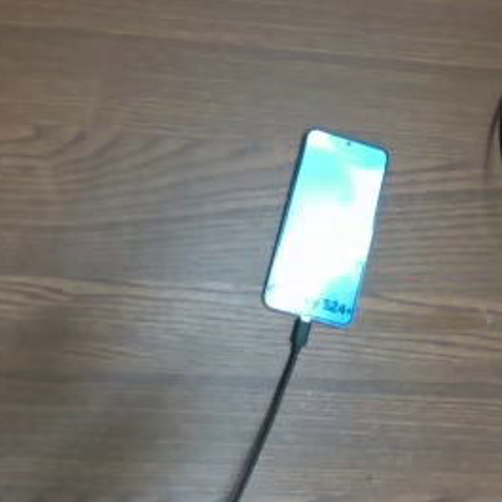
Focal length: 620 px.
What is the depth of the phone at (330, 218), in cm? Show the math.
True size ≈ 15.6 cm
Opposite edges: (305, 316), (351, 140)
Apparent size = √((351 − 305)² + (316 − 140)²) = 182 px
Depth = focal length × true size / apparent size = 620 × 15.6 / 182 = 53.1 cm
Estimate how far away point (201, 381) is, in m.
0.485
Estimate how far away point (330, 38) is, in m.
0.555
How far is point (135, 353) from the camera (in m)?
0.482
